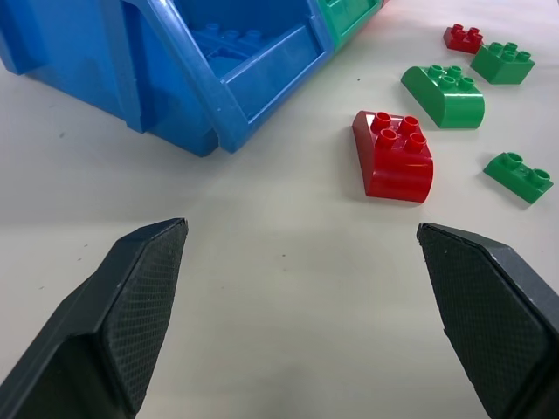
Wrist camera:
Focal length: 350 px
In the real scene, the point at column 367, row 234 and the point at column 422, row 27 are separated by 0.302 meters, point to point.
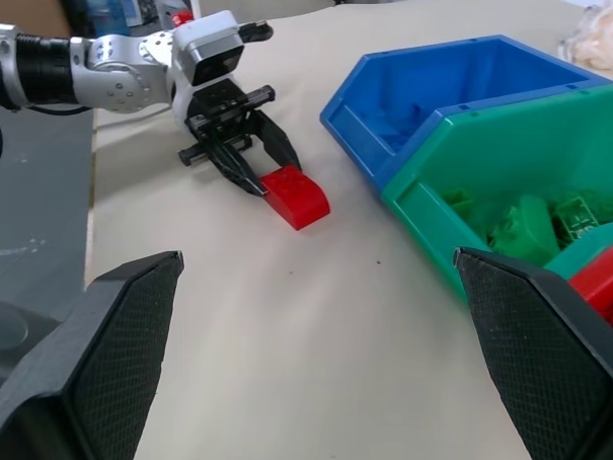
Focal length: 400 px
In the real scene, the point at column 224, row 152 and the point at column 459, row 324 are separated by 0.218 meters, point to point.
